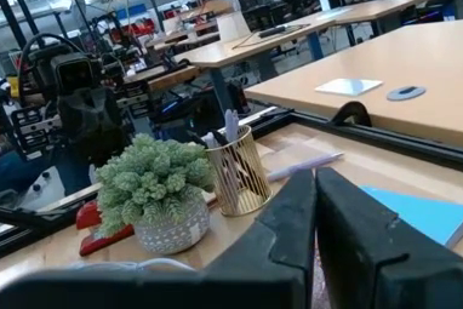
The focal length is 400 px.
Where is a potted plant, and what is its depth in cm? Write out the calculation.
Position in the image: (154, 178)
Edge pixels: (146, 248), (159, 141)
Size in pixels = sqrt((159 - 146)^2 + (248 - 141)^2) = 108 px
Actual size: about 13.0 cm
Depth = focal length * actual size / size in pixels = 400 * 13.0 / 108 = 48.1 cm
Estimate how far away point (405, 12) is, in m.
2.678
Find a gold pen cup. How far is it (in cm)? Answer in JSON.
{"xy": [244, 193], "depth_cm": 53.1}
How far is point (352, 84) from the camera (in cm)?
93.1
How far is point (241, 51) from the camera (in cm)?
205.5
